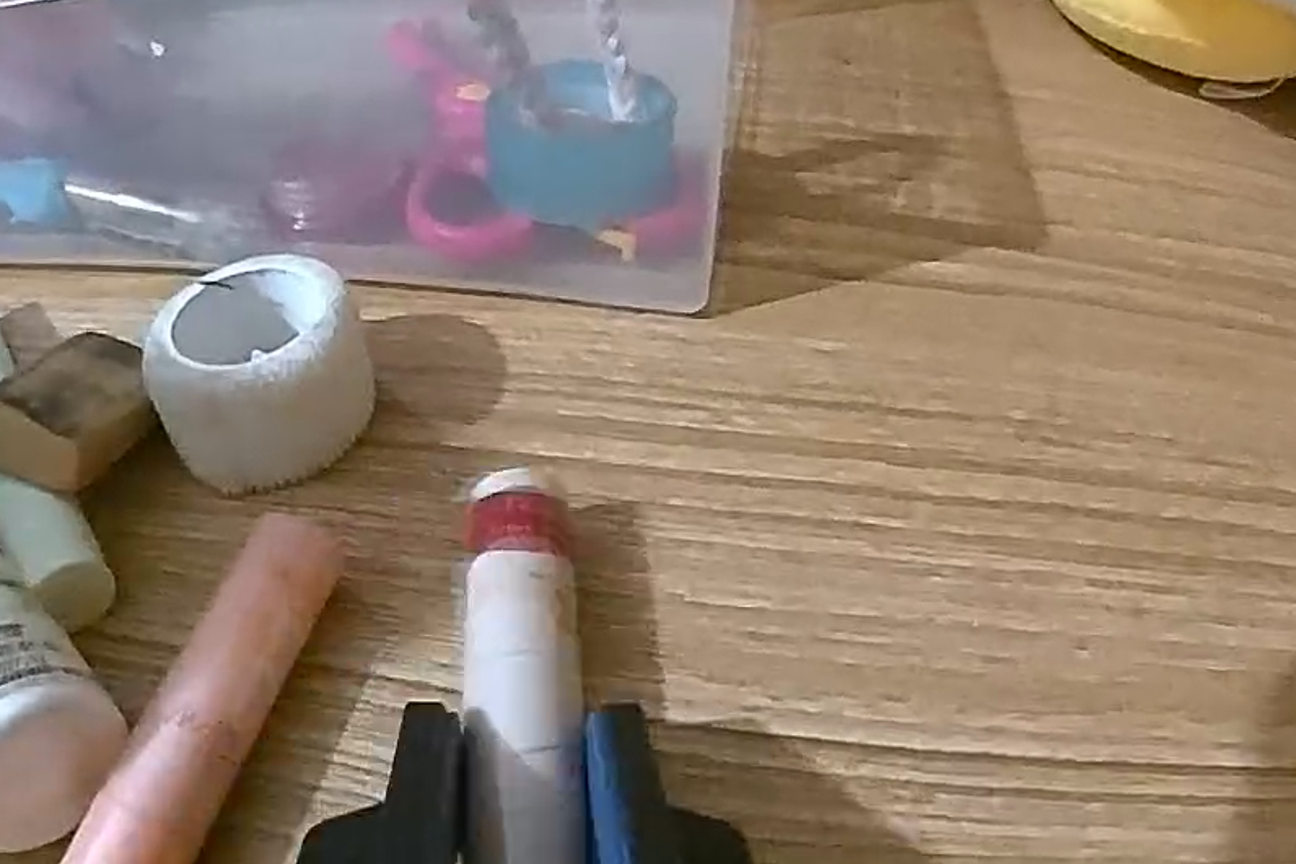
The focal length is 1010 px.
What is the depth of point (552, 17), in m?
0.147
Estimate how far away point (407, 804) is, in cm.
9.6
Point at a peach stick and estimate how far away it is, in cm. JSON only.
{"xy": [189, 744], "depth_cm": 12.3}
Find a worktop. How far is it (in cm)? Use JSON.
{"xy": [1098, 550], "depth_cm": 14.4}
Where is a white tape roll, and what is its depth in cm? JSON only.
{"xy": [256, 373], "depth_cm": 15.4}
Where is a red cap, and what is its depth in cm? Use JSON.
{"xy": [520, 521], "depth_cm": 14.2}
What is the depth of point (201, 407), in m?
0.156
